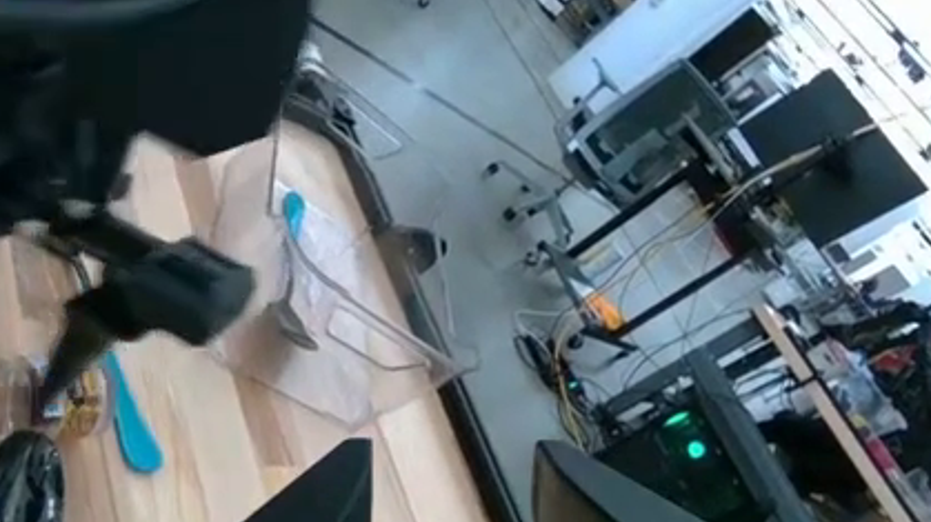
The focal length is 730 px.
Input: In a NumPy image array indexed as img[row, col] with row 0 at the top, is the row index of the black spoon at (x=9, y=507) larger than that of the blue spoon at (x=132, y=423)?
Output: yes
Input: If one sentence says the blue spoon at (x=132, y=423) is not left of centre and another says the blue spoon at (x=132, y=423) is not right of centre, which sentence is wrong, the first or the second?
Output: the first
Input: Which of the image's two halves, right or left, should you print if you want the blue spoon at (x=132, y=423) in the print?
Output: left
